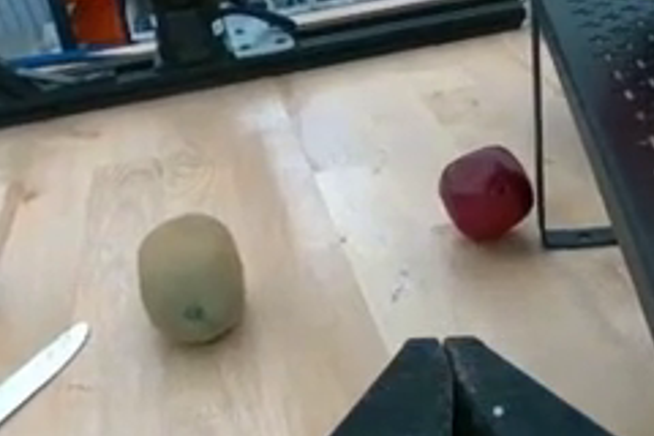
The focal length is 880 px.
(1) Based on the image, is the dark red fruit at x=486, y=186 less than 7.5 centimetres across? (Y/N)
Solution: Y
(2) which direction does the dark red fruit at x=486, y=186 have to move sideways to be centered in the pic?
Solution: left
